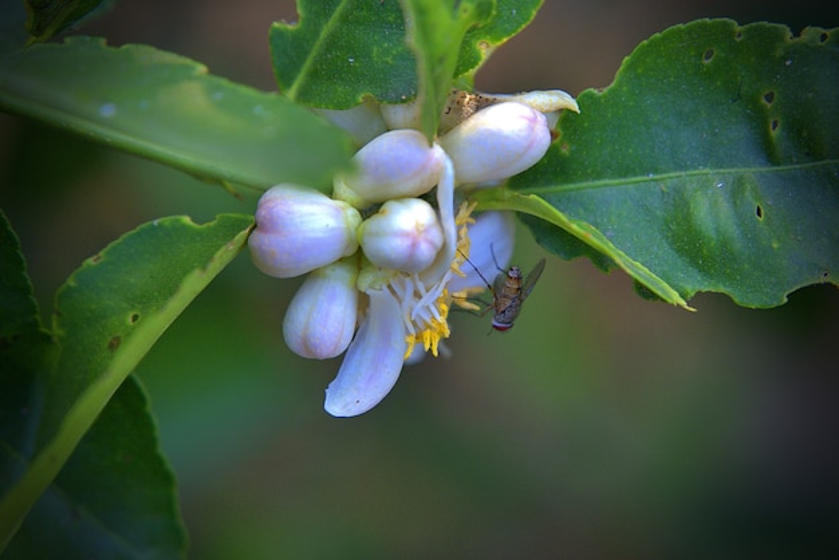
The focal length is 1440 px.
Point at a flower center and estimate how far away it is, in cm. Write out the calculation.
Position in the image: (432, 295)
Edge pixels: (406, 357), (472, 202)
Apparent size = √((472 - 406)² + (357 - 202)²) = 168 px
Physical size ≈ 1.6 cm
Depth = focal length × physical size / apparent size = 1440 × 1.6 / 168 = 13.7 cm
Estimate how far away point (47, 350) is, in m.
0.136
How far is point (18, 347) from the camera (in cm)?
13.5
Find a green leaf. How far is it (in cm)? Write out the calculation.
Position in the image: (581, 235)
Edge pixels: (479, 192), (688, 307)
Apparent size = √((688 - 479)² + (307 - 192)²) = 239 px
Physical size ≈ 2.1 cm
Depth = focal length × physical size / apparent size = 1440 × 2.1 / 239 = 12.7 cm
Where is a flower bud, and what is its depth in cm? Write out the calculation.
Position in the image: (392, 169)
Edge pixels: (334, 192), (441, 149)
Apparent size = √((441 - 334)² + (192 - 149)²) = 115 px
Physical size ≈ 1.0 cm
Depth = focal length × physical size / apparent size = 1440 × 1.0 / 115 = 12.5 cm
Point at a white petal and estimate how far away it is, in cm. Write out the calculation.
Position in the image: (370, 359)
Edge pixels: (346, 415), (394, 298)
Apparent size = √((394 - 346)² + (415 - 298)²) = 126 px
Physical size ≈ 1.2 cm
Depth = focal length × physical size / apparent size = 1440 × 1.2 / 126 = 13.7 cm
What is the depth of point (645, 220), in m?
0.145
